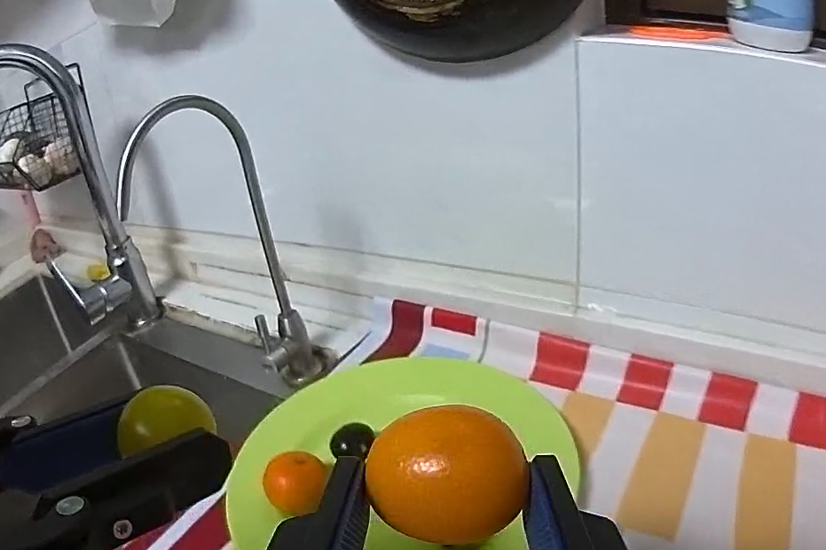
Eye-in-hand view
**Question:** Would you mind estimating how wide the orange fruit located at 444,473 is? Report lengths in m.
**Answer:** 0.035 m wide.

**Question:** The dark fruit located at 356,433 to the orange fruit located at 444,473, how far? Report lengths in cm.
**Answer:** 24.7 cm

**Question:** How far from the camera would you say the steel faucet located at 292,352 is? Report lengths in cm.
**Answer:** Maybe 45.5 cm.

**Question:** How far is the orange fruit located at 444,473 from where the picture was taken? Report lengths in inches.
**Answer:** That's 4.3 in.

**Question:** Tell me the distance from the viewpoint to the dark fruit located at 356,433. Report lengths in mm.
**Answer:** It's about 345 mm away.

